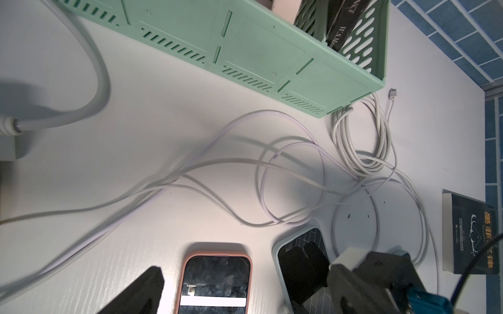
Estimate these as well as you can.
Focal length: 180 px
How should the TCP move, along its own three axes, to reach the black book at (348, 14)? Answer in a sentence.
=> Using the gripper's own axes, the move from the fingertips to the black book at (348, 14) is 2.8 inches to the right, 4.8 inches up and 3.7 inches forward.
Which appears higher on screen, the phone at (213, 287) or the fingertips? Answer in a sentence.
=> In the image, the fingertips appear higher than the phone at (213, 287).
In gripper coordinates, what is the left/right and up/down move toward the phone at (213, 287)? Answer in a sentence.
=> The in-plane displacement from the gripper axis to the phone at (213, 287) amounts to 1.3 inches to the left and 3.7 inches down.
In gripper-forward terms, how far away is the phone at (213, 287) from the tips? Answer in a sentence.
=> In the pointing direction, the distance still to close between the jaws and the phone at (213, 287) is 1.8 inches.
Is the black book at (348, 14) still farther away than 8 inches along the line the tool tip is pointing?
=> no
